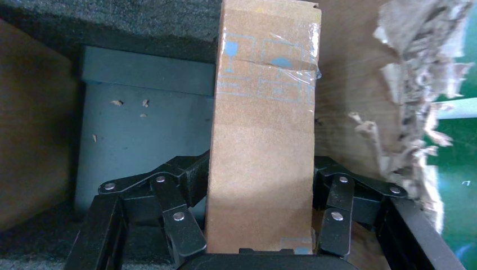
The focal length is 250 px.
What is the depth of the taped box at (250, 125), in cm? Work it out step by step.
Physical size ≈ 5.0 cm
Endpoints: (213, 124), (313, 128)
Size in pixels = √((313 - 213)² + (128 - 124)²) = 100 px
Depth = focal length · physical size / size in pixels = 250 · 5.0 / 100 = 12.5 cm
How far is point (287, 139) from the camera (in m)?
0.12
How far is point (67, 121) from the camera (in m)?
0.29
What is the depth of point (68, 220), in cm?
28.8
